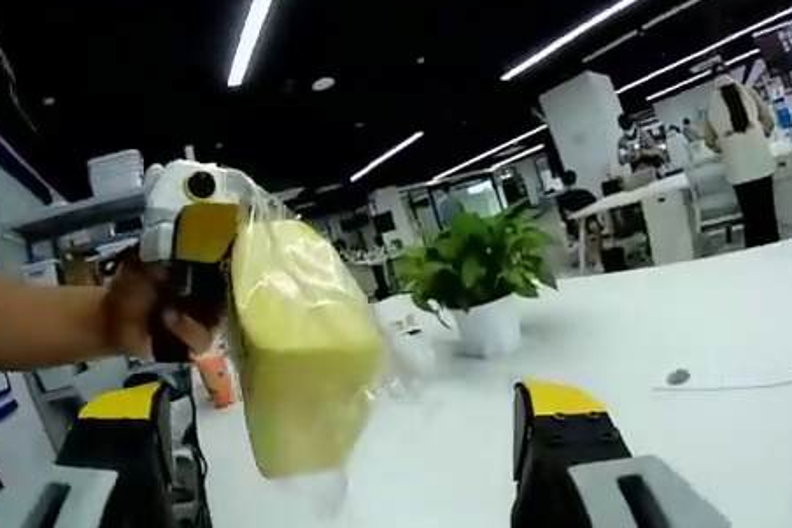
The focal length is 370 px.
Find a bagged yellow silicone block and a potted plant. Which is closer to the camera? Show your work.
Bagged yellow silicone block: pixel (311, 339), depth ~ 9.5 cm
Potted plant: pixel (482, 264), depth ~ 71.0 cm
Comparison: 9.5 < 71.0
Closer to the camera: bagged yellow silicone block
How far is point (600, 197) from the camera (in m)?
4.37
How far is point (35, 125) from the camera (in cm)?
232.4
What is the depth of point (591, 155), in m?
4.41
